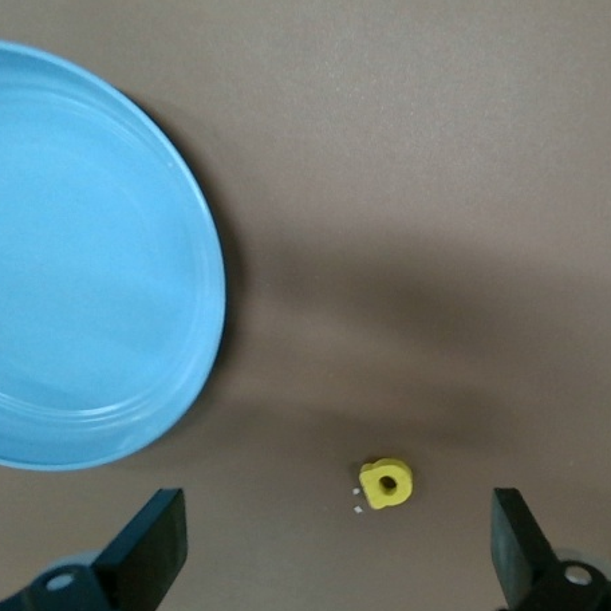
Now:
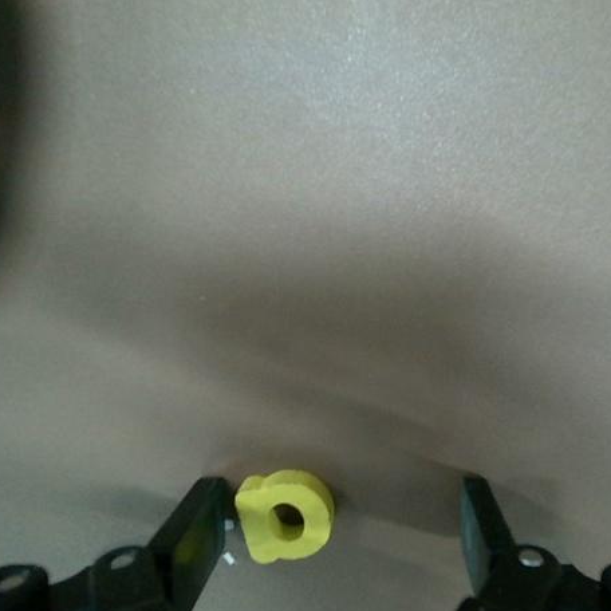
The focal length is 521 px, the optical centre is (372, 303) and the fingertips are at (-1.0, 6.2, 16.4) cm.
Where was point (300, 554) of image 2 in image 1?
[397, 502]
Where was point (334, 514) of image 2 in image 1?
[414, 479]
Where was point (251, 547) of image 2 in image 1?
[370, 501]
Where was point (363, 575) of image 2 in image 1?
[432, 511]
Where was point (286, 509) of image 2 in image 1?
[387, 479]
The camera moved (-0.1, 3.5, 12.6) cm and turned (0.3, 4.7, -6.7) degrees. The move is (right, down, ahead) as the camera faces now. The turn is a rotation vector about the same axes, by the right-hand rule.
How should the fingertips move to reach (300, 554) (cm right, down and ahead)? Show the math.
Same point in image 1: (397, 502)
Lens distortion: small
Without the rotation = (397, 502) rotated by (-0.3, -4.7, 6.7) degrees = (331, 504)
Parallax in y = 504 - 554 = -50 px
Pixels from centre = 504 - 303 = 201 px
Depth = (focal length × move down - pixels from centre × move ahead) / parallax = (521 × 3.5 - 201 × 12.6) / (-50) = (1823.5 - 2532.6) / (-50) = -709.1 / (-50) = 14.2 cm
Right of the camera = (x - centre x) × depth / focal length = (300 - 372) × 14.2 / 521 = -2.0 cm
Down from the camera = (y - centre y) × depth / focal length = (554 - 303) × 14.2 / 521 = 6.8 cm
From the fingertips = (right, down, depth) - fingertips = (-2.0, 6.8, 14.2) - (-1.0, 6.2, 16.4) = (-1.0, 0.6, -2.2) cm
If I closed now, would that point be between the fingertips? yes
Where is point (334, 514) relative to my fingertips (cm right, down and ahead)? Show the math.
Same point in image 1: (414, 479)
Lens distortion: small
Without the rotation = (414, 479) rotated by (-0.3, -4.7, 6.7) degrees = (350, 483)
Parallax in y = 483 - 514 = -31 px
Pixels from centre = 483 - 303 = 180 px
Depth = (focal length × move down - pixels from centre × move ahead) / parallax = (521 × 3.5 - 180 × 12.6) / (-31) = (1823.5 - 2268) / (-31) = -444.5 / (-31) = 14.3 cm
Right of the camera = (x - centre x) × depth / focal length = (334 - 372) × 14.3 / 521 = -1.0 cm
Down from the camera = (y - centre y) × depth / focal length = (514 - 303) × 14.3 / 521 = 5.8 cm
From the fingertips = (right, down, depth) - fingertips = (-1.0, 5.8, 14.3) - (-1.0, 6.2, 16.4) = (0.0, -0.4, -2.1) cm
If I closed now, would that point be between the fingertips? yes
